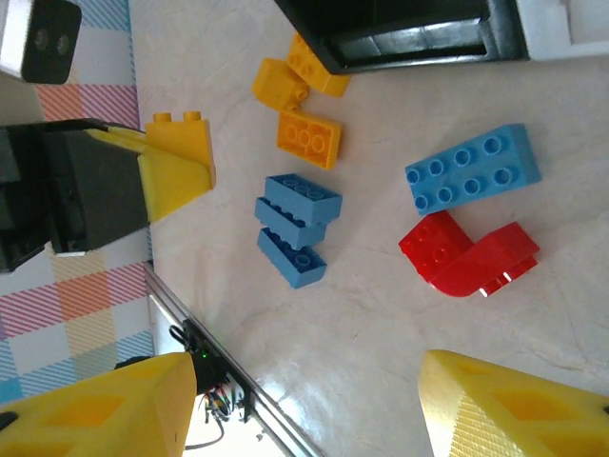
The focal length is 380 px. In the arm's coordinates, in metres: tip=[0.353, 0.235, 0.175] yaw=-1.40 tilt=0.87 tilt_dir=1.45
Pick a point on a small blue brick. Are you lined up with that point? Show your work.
Small blue brick: pixel (493, 164)
Where the gripper would land if lowered straight down: (517, 257)
Gap right in the picture: about -0.019 m
Gap up in the picture: about 0.043 m
Picture right, in the arm's axes = (cos(yaw), sin(yaw)) = (cos(-1.40), sin(-1.40)) = (0.170, -0.985)
Picture up, in the arm's axes = (-sin(yaw), cos(yaw)) = (0.985, 0.170)
Move = gap right * picture right + gap up * picture up = -0.019 * (0.170, -0.985) + 0.043 * (0.985, 0.170) = (0.039, 0.026) m
Goal = tip + move = (0.353, 0.235) + (0.039, 0.026) = (0.392, 0.261) m
Distance to move = sqrt(0.039^2 + 0.026^2) = 0.047 m
Lined up (within 0.02 m)? 0.047 >= 0.02, so no
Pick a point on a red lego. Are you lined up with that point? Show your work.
Red lego: pixel (489, 264)
Where the gripper would land if lowered straight down: (517, 257)
Gap right in the picture: about -0.011 m
Gap up in the picture: about -0.005 m
Picture right, in the arm's axes = (cos(yaw), sin(yaw)) = (cos(-1.40), sin(-1.40)) = (0.170, -0.985)
Picture up, in the arm's axes = (-sin(yaw), cos(yaw)) = (0.985, 0.170)
Move = gap right * picture right + gap up * picture up = -0.011 * (0.170, -0.985) + (-0.005) * (0.985, 0.170) = (-0.007, 0.010) m
Goal = tip + move = (0.353, 0.235) + (-0.007, 0.010) = (0.346, 0.245) m
Distance to move = sqrt((-0.007)^2 + 0.010^2) = 0.012 m
Lined up (within 0.02 m)? 0.012 < 0.02, so yes
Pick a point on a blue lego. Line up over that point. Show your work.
Blue lego: pixel (290, 228)
Where the gripper would land if lowered straight down: (517, 257)
Gap right in the picture: about -0.172 m
Gap up in the picture: about -0.015 m, ignoring height (the point only appears above the landing spot because of the viewpoint)
Picture right, in the arm's axes = (cos(yaw), sin(yaw)) = (cos(-1.40), sin(-1.40)) = (0.170, -0.985)
Picture up, in the arm's axes = (-sin(yaw), cos(yaw)) = (0.985, 0.170)
Move = gap right * picture right + gap up * picture up = -0.172 * (0.170, -0.985) + (-0.015) * (0.985, 0.170) = (-0.044, 0.167) m
Goal = tip + move = (0.353, 0.235) + (-0.044, 0.167) = (0.309, 0.402) m
Distance to move = sqrt((-0.044)^2 + 0.167^2) = 0.173 m
Lined up before the move (within 0.02 m)? 0.173 >= 0.02, so no
